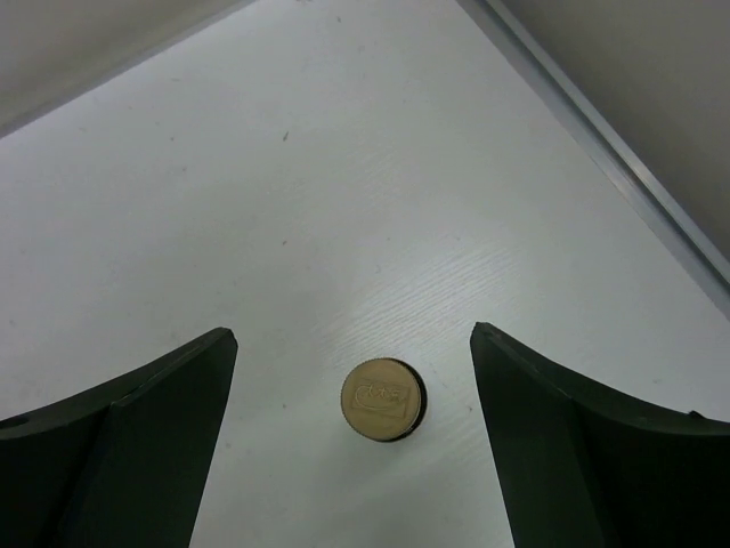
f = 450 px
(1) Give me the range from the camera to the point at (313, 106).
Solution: 36.4 centimetres
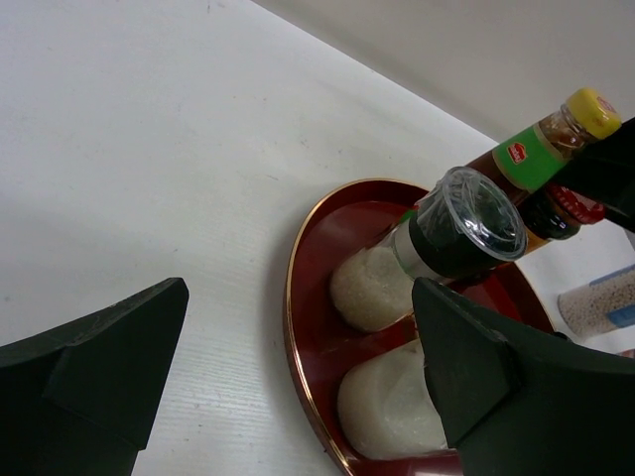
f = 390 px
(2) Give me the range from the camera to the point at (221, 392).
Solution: 23.2 centimetres
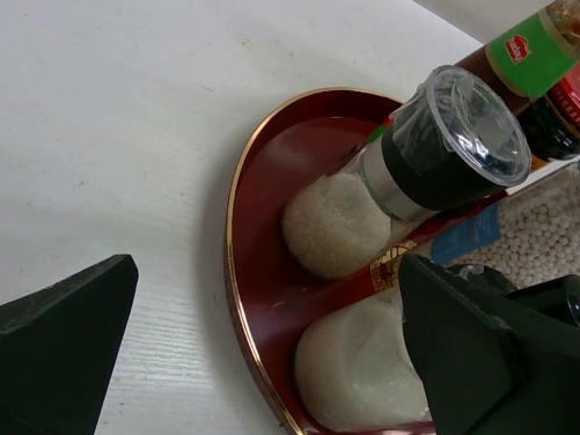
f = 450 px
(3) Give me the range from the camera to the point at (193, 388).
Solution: 21.9 centimetres
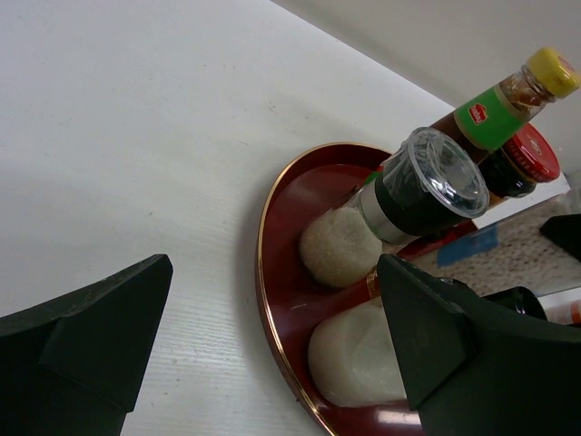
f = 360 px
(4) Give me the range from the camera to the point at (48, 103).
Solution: 25.2 centimetres
